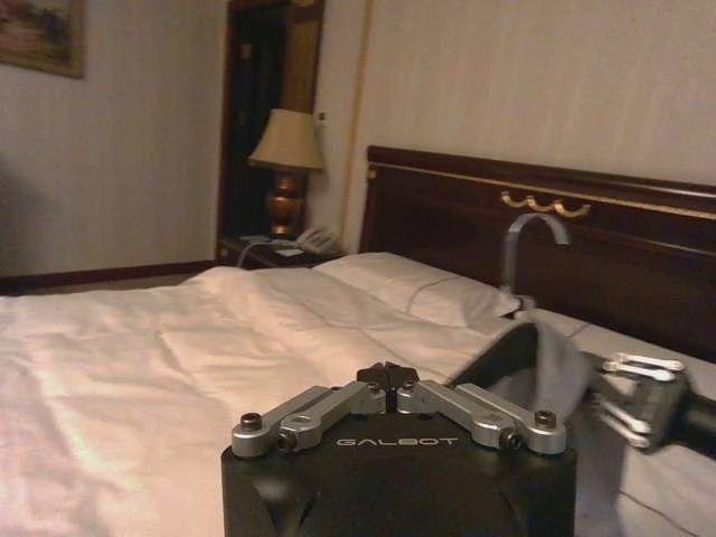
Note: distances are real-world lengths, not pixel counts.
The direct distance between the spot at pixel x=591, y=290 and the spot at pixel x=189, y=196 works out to 3.07 m.
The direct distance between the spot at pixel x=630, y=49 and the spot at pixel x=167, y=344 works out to 1.79 m.
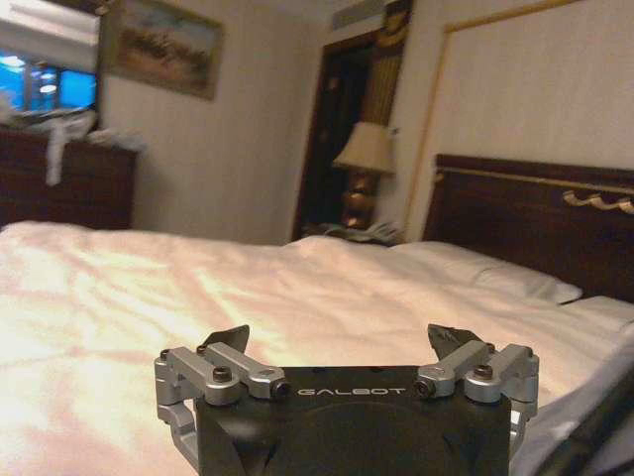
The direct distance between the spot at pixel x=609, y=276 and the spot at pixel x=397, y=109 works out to 1.78 m.
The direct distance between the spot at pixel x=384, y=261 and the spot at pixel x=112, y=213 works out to 2.07 m.
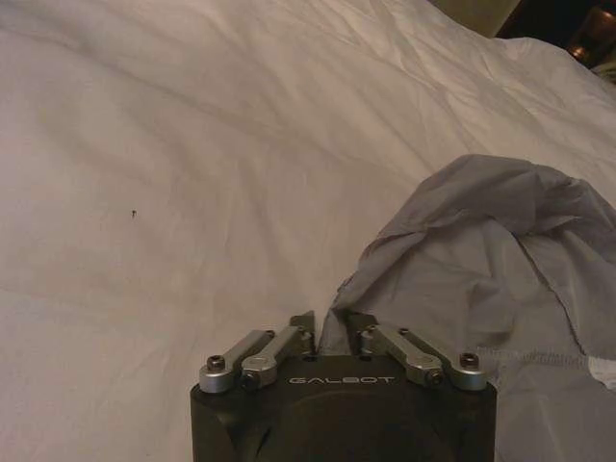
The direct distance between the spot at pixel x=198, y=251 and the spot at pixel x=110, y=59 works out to 0.20 m.
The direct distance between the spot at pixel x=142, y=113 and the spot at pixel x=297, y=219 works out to 0.13 m.
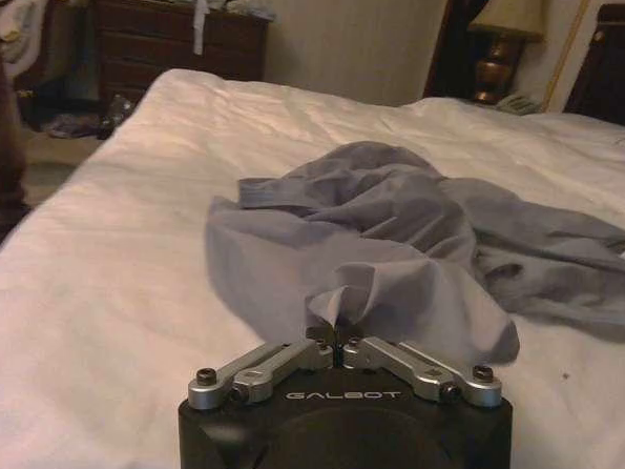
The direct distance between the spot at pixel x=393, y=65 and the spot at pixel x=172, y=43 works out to 1.98 m.
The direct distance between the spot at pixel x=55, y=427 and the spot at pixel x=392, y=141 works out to 1.06 m.
